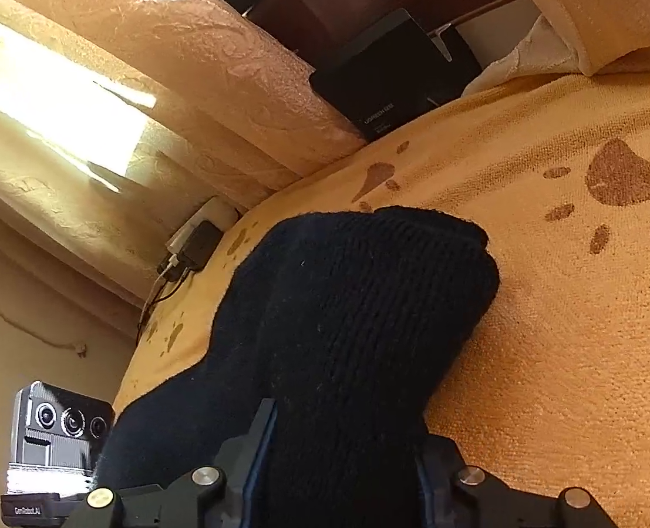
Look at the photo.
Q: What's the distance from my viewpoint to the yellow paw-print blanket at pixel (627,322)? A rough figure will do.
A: 8 cm
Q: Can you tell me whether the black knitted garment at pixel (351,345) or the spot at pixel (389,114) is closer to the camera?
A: the black knitted garment at pixel (351,345)
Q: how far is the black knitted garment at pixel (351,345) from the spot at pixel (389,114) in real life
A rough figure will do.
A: 23 cm
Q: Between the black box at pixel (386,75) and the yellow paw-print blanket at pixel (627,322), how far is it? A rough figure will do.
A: 23 cm
